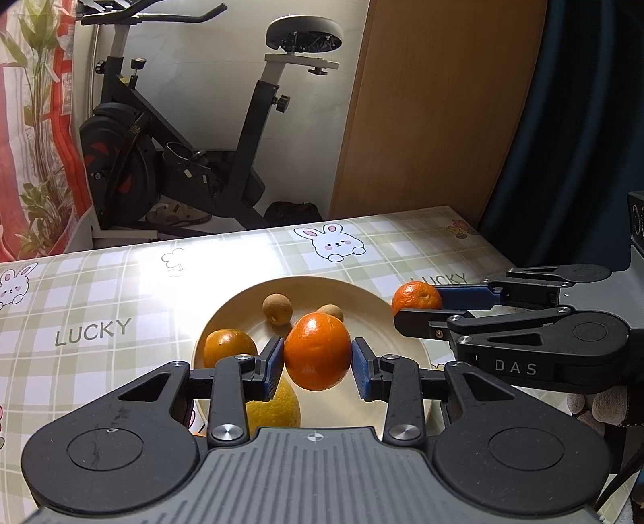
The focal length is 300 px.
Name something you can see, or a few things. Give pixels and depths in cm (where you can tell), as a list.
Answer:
- yellow citrus [278, 409]: 16.4 cm
- wooden panel [435, 109]: 42.4 cm
- orange mandarin [317, 350]: 13.3 cm
- exercise bike [169, 133]: 79.0 cm
- cream plate [362, 403]

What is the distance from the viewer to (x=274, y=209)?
116.3cm

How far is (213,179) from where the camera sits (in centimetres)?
89.3

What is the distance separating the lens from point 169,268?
0.31 metres

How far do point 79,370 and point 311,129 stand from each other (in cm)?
113.7

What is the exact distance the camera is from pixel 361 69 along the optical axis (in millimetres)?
401

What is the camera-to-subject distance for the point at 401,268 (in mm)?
365

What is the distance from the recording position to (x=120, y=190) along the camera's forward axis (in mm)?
909

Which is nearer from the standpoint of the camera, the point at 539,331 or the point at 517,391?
the point at 517,391

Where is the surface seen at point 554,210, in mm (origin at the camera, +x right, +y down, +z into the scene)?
(413, -108, 395)

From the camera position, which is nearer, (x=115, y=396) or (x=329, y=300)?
(x=115, y=396)

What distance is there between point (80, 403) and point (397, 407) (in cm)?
25.0

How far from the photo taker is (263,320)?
268 millimetres

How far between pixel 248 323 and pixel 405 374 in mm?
191

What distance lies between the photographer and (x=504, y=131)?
1.381ft

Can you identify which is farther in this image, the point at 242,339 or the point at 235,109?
the point at 235,109

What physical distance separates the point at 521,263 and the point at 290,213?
2.846 ft

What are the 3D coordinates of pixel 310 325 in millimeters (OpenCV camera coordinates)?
(-3, 25, 141)
